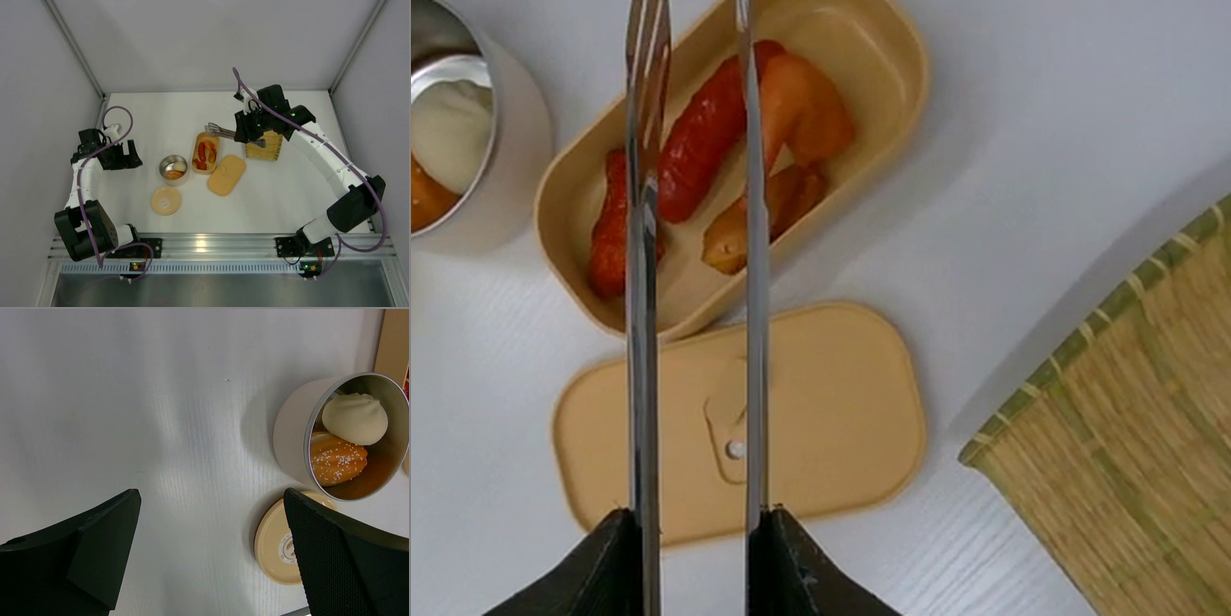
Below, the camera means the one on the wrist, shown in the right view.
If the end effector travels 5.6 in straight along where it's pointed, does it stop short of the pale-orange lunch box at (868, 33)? yes
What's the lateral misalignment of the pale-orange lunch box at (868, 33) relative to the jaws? right: 7.6 cm
